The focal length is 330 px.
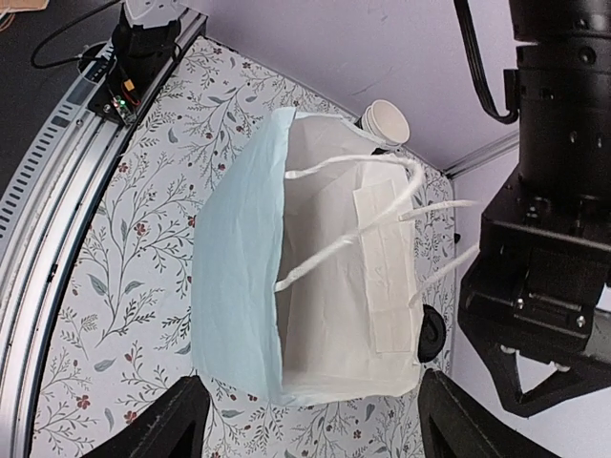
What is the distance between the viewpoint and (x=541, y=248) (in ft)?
0.271

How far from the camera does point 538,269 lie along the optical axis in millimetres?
83

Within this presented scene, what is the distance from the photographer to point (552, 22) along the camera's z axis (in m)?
0.068

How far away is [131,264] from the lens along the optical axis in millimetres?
374

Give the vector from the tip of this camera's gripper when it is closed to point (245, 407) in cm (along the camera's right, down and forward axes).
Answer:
(-8.5, 19.4, 29.7)

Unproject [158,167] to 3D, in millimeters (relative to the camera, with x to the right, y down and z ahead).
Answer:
(-213, -85, 427)

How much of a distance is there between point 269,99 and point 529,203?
1.794ft

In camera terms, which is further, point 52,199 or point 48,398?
point 52,199

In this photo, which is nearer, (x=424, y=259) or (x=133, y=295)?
(x=133, y=295)

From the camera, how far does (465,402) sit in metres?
0.070

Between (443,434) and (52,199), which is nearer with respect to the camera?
(443,434)

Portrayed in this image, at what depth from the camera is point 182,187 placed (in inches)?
17.29

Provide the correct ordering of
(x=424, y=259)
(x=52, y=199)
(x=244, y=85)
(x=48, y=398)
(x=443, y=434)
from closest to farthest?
(x=443, y=434)
(x=48, y=398)
(x=52, y=199)
(x=244, y=85)
(x=424, y=259)

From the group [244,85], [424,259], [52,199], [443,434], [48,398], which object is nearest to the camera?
[443,434]

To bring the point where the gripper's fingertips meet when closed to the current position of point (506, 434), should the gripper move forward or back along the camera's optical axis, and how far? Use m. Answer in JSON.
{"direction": "back", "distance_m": 0.040}

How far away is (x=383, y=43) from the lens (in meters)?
0.557

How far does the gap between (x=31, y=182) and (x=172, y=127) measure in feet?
0.750

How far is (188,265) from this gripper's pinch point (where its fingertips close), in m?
0.358

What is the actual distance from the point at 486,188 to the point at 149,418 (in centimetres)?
83.7

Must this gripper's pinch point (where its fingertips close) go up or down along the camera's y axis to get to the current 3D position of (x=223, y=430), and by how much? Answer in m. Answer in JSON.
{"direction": "down", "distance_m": 0.220}

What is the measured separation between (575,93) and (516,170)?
43 millimetres

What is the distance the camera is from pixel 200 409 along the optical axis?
9.1 cm

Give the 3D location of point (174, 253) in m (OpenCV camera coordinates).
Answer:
(-0.177, 0.035, 0.408)

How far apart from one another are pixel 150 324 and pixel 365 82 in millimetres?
619

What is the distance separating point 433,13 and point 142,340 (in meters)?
0.691

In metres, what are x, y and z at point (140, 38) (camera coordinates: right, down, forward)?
(-0.210, -0.237, 0.326)

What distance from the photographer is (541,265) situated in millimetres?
82
